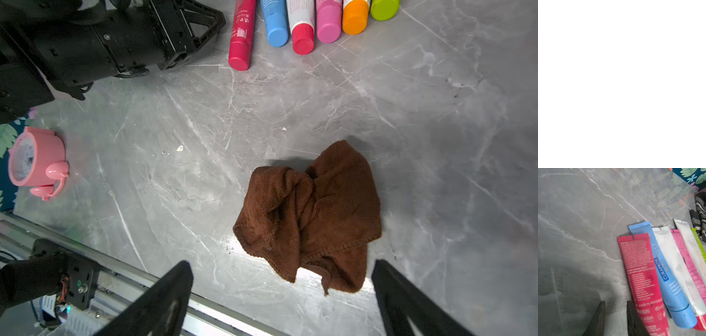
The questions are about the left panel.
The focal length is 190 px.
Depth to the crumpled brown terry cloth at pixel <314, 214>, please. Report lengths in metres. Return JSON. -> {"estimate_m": 0.206}
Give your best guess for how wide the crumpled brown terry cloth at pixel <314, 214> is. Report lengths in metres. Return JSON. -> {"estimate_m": 0.147}
